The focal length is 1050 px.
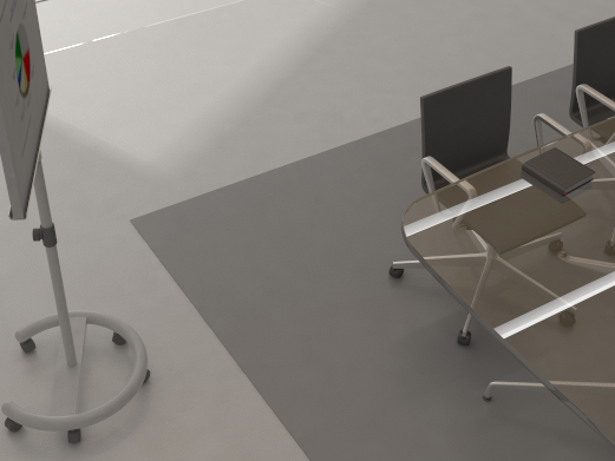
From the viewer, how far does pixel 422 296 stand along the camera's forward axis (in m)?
4.11

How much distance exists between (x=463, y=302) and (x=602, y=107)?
5.60 ft

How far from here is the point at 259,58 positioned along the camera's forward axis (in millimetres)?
5505

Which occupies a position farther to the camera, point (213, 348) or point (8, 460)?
point (213, 348)

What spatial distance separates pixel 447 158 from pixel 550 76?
5.58 feet

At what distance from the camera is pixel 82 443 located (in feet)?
11.7

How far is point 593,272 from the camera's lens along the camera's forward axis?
315cm

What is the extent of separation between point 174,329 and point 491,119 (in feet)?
4.74

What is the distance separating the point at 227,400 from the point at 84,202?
131 centimetres

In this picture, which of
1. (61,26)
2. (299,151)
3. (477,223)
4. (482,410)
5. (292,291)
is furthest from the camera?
(61,26)

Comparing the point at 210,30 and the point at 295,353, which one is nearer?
the point at 295,353

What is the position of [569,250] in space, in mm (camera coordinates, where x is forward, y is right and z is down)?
(3232, 807, 61)

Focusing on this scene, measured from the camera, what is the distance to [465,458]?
3.52 meters

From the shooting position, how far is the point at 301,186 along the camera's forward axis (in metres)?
4.64

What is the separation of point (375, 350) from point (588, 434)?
80 centimetres

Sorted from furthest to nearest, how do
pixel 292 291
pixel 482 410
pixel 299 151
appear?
pixel 299 151 → pixel 292 291 → pixel 482 410

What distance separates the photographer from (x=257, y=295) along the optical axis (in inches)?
162

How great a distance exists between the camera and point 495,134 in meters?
4.02

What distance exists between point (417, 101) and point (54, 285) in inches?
93.9

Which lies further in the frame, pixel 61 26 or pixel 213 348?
pixel 61 26

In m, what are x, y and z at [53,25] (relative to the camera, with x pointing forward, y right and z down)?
(5.44, -1.33, -1.08)

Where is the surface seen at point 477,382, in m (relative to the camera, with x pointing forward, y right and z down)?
(3.77, 0.61, 0.54)

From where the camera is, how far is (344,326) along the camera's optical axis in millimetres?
3985
